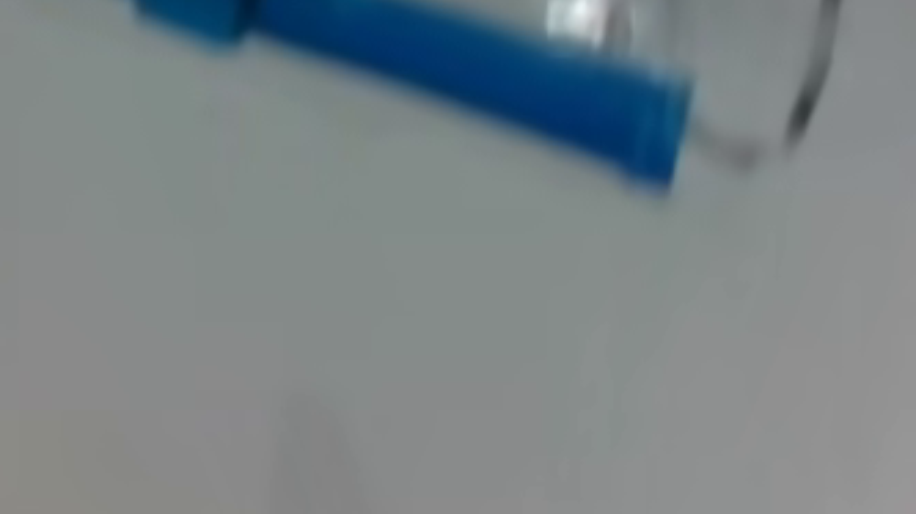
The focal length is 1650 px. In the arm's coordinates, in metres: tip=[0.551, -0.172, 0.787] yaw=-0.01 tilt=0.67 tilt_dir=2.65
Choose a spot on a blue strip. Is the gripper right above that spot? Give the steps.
Blue strip: pixel (491, 61)
Going straight down, the gripper lands at: (800, 248)
Offset right in the image ≈ -0.039 m
Offset up in the image ≈ 0.018 m
Image right, in the arm's axes = (cos(yaw), sin(yaw)) = (cos(-0.01), sin(-0.01)) = (1.000, -0.010)
Image up, in the arm's axes = (-sin(yaw), cos(yaw)) = (0.010, 1.000)
Move = offset right × image right + offset up × image up = -0.039 × (1.000, -0.010) + 0.018 × (0.010, 1.000) = (-0.039, 0.018) m
Goal = tip + move = (0.551, -0.172) + (-0.039, 0.018) = (0.512, -0.154) m
Distance to move = √((-0.039)² + 0.018²) = 0.043 m
Lined up (within 0.02 m)? 0.043 ≥ 0.02, so no
